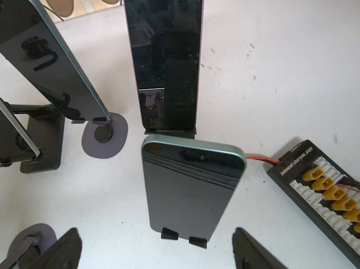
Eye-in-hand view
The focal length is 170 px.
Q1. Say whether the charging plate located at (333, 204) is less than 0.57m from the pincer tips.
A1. Yes

